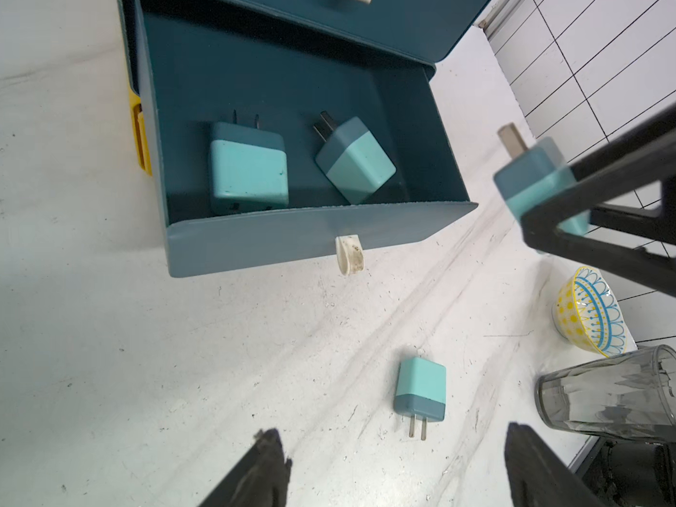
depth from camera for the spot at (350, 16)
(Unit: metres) 0.169 m
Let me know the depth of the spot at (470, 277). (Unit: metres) 0.388 m
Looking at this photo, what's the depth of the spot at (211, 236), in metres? 0.141 m
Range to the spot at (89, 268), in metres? 0.238 m
